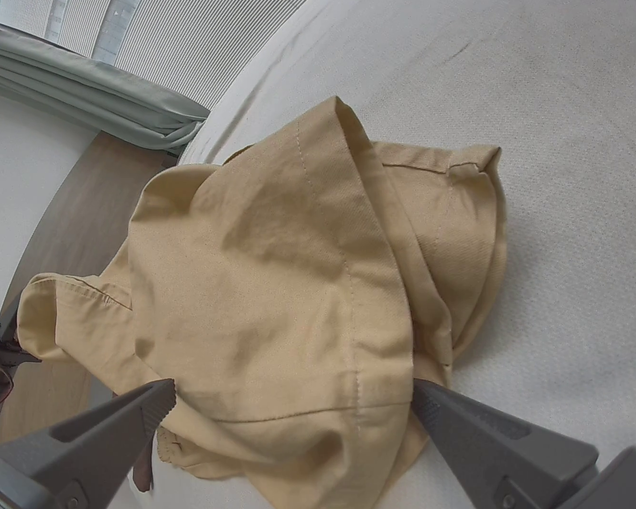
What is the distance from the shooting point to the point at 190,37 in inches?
31.15

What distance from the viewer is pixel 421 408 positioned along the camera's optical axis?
7.7 cm

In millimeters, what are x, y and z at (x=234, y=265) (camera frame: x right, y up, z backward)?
(-37, -5, -107)

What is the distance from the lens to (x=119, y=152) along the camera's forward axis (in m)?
0.954

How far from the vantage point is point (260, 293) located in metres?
0.097

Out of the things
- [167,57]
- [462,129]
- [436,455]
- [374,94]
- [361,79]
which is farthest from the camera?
[167,57]

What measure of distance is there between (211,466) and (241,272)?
7.63 inches

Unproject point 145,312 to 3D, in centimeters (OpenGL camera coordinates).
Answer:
(-9.3, -3.2, -11.3)

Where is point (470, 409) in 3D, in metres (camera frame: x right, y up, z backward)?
(0.046, -0.045, -0.060)

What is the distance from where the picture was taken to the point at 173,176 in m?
0.143

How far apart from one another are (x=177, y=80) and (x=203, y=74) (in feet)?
0.449

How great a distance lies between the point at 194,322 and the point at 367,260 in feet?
0.256

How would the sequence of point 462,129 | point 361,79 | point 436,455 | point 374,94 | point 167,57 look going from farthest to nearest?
point 167,57 → point 361,79 → point 374,94 → point 462,129 → point 436,455

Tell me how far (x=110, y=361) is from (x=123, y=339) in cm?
2.1

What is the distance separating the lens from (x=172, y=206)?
0.145 meters

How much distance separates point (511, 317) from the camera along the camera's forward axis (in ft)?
0.262

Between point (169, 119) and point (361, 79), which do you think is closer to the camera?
point (361, 79)

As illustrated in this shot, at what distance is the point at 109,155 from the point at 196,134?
0.459 m

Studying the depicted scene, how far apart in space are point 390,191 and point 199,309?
0.093 metres

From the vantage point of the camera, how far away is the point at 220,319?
97mm

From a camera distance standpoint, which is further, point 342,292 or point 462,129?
point 462,129

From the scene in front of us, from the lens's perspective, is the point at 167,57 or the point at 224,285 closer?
the point at 224,285

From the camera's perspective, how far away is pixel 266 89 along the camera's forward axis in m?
0.419
